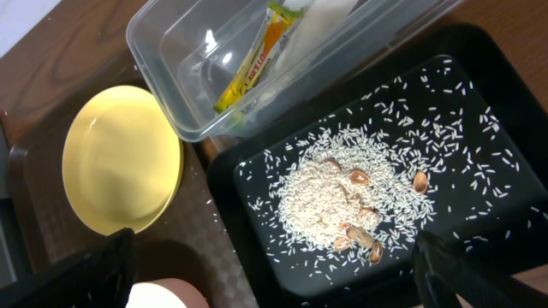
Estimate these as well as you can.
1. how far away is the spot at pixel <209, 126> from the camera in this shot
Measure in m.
About 0.213 metres.
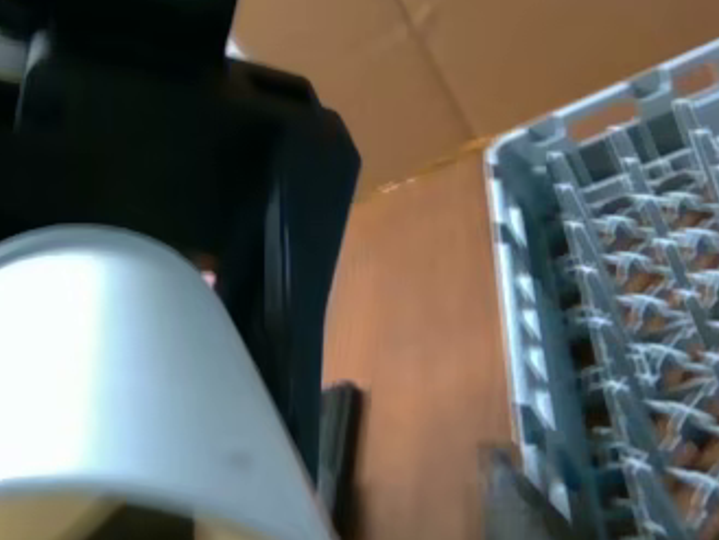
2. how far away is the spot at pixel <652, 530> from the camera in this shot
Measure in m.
About 0.422 metres.
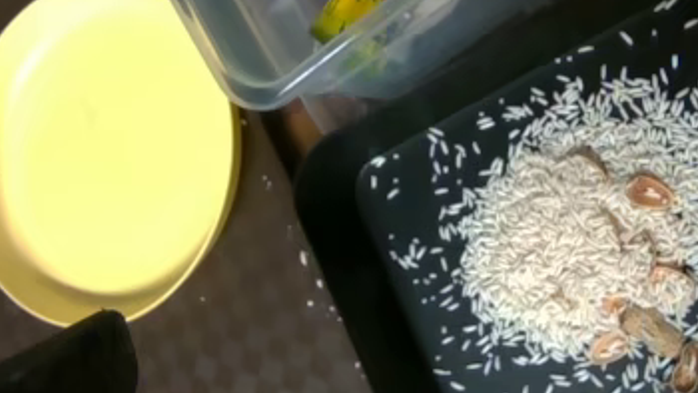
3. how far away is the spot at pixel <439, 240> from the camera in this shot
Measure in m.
About 0.295 metres.
